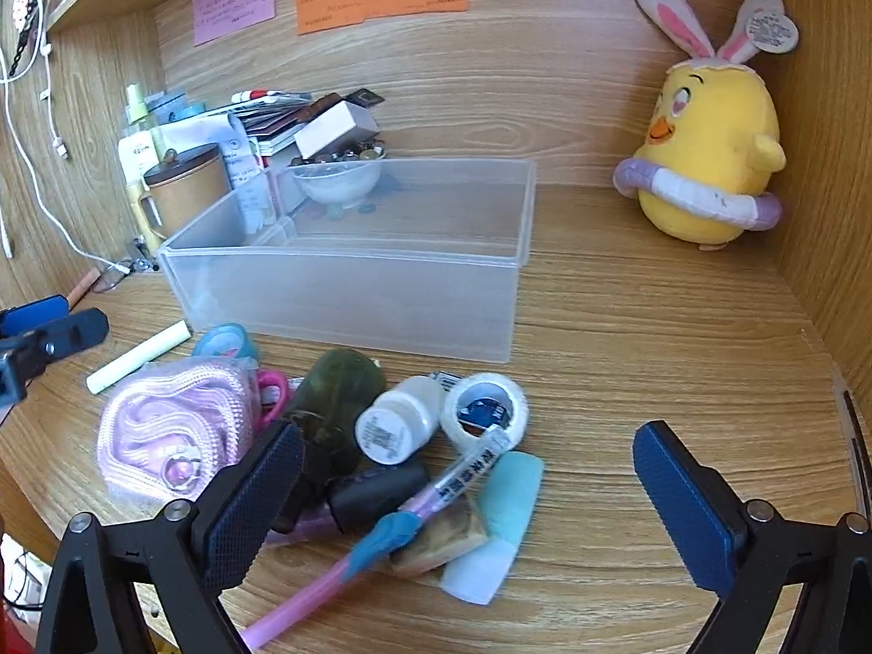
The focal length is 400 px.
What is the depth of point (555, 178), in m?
0.446
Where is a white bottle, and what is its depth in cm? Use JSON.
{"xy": [400, 423], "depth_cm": 15.4}
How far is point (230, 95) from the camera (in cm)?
42.6
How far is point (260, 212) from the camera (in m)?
0.339
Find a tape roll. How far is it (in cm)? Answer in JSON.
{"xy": [486, 386], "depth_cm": 18.3}
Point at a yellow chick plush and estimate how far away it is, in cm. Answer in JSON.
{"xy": [706, 160], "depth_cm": 25.6}
